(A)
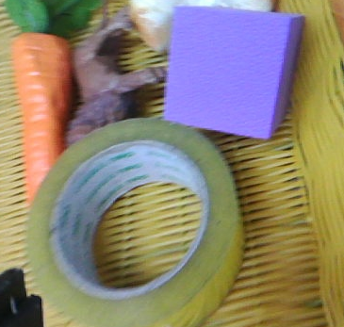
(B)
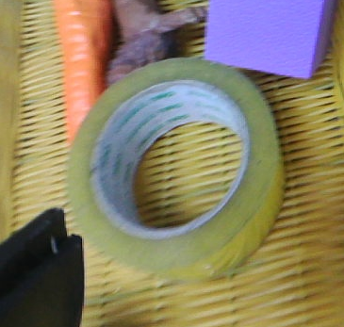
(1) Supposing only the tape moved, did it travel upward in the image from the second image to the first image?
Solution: no
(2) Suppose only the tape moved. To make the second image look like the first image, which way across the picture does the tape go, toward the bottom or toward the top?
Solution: toward the bottom
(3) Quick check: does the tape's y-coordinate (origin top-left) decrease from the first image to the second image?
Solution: yes
